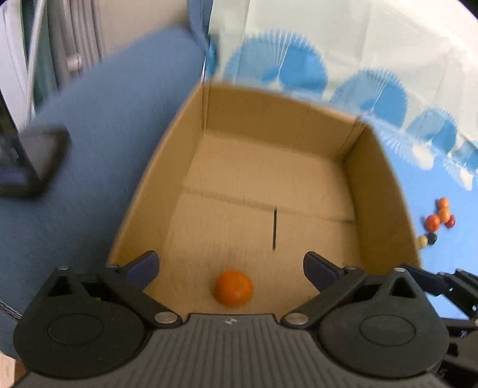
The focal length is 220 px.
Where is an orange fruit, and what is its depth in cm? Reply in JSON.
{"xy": [234, 288], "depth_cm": 20.2}
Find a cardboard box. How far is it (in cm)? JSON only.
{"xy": [379, 191], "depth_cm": 25.8}
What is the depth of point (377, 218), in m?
0.253
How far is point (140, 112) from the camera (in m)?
0.243
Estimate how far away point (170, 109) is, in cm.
30.6
